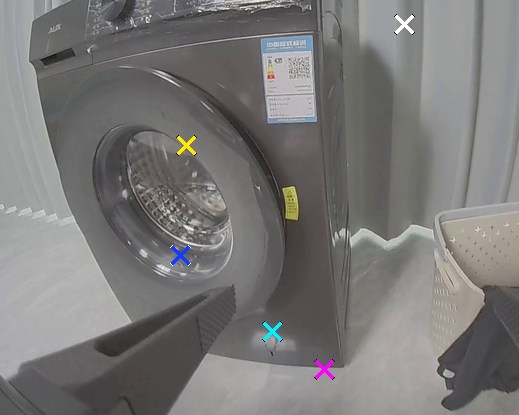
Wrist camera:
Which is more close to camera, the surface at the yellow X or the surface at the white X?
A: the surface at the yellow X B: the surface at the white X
A
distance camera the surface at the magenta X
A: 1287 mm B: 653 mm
B
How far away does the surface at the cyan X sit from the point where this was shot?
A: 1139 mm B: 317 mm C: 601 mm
C
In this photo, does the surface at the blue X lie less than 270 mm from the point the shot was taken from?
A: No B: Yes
A
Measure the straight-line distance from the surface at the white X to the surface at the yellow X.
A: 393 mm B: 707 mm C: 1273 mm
B
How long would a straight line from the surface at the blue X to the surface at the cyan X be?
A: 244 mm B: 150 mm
A
